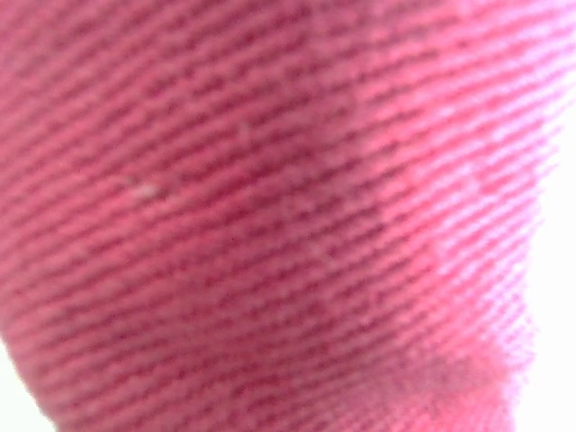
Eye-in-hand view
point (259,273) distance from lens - 32 mm
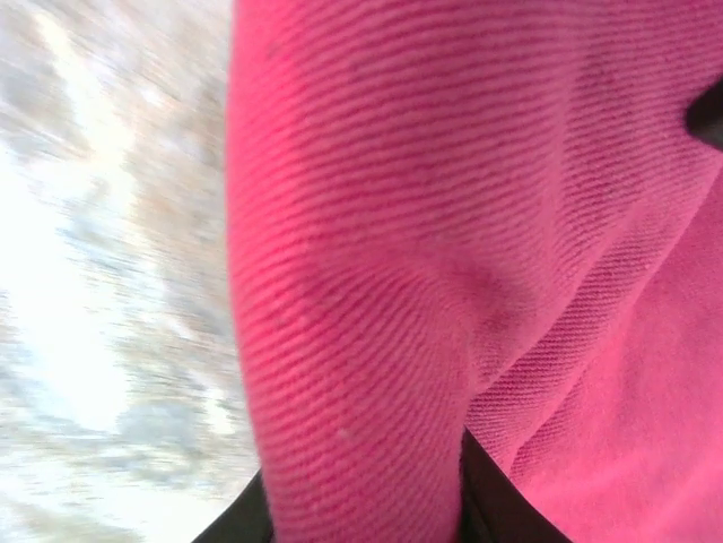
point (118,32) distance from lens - 83 mm
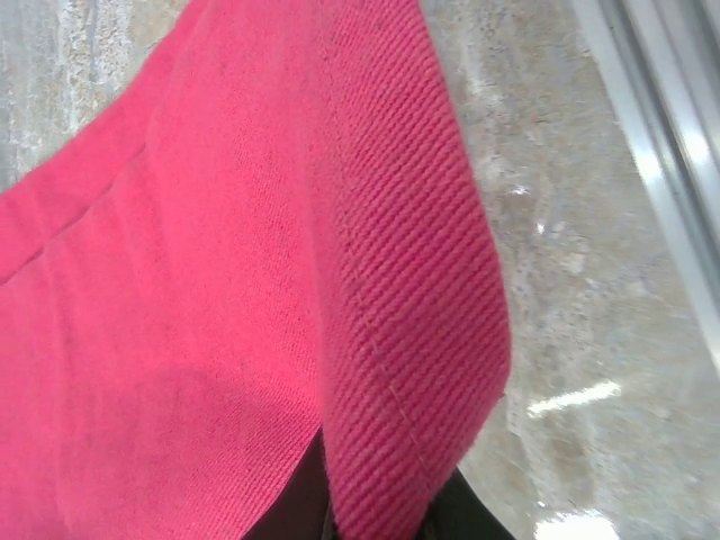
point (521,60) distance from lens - 176 mm
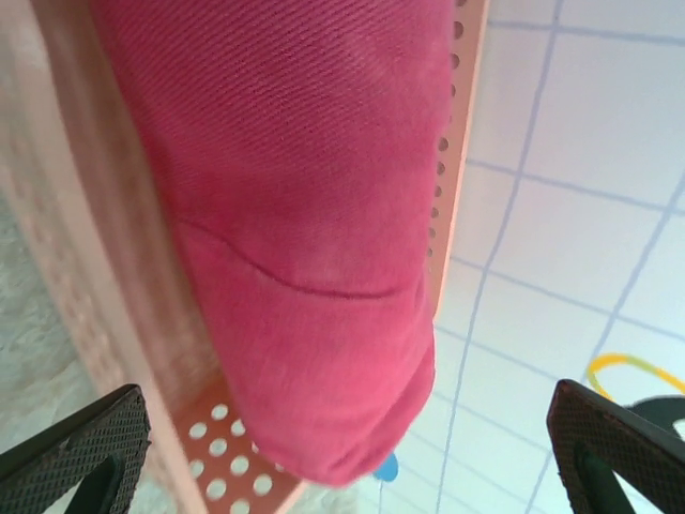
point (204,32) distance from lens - 93 mm
